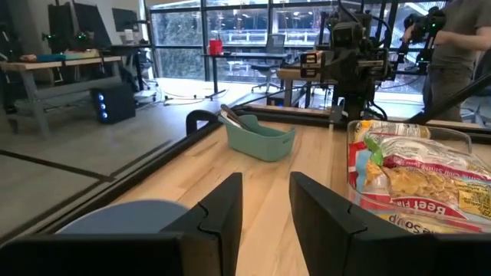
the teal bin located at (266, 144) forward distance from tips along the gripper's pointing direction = 368 mm.
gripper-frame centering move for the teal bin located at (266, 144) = Right: 27 mm; down: 122 mm.
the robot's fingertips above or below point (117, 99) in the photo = Below.
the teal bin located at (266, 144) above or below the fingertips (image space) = Above.
